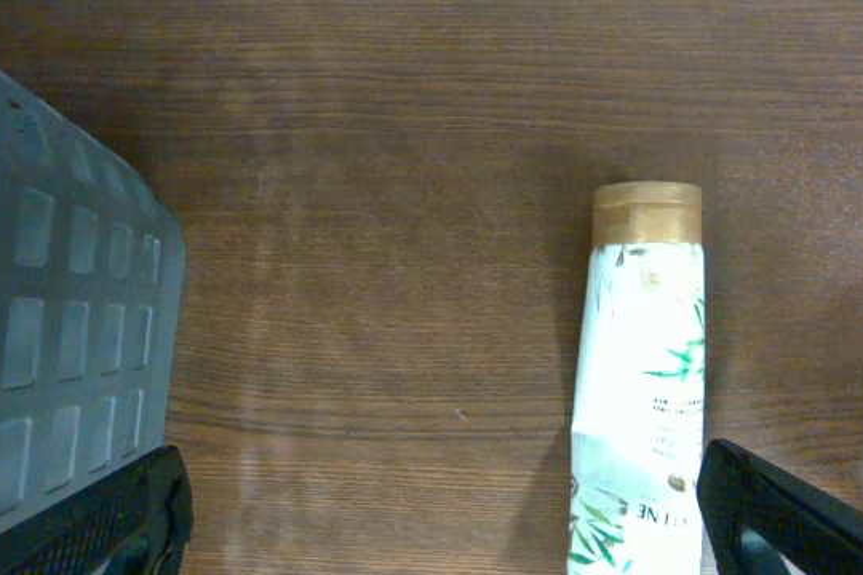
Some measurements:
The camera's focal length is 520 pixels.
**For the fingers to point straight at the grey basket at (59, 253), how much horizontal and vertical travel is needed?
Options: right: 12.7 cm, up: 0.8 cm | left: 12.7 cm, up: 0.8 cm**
left: 12.7 cm, up: 0.8 cm

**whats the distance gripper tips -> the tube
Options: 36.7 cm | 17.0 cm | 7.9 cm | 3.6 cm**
17.0 cm

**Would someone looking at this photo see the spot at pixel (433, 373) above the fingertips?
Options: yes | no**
yes

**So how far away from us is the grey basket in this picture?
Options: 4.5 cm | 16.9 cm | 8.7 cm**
16.9 cm

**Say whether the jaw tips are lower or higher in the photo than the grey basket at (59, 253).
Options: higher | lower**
lower

